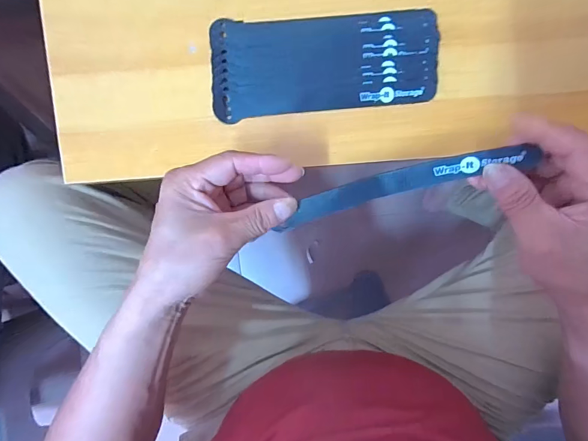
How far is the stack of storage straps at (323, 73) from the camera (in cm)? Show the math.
Edge pixels: (211, 73), (438, 61)
Actual size ≈ 20.5 cm
Size in the image = sqrt((438 - 211)^2 + (73 - 61)^2) = 227 px
Focal length ≈ 350 px
Distance from the camera = focal length * actual size / size in the image = 350 * 20.5 / 227 = 31.6 cm
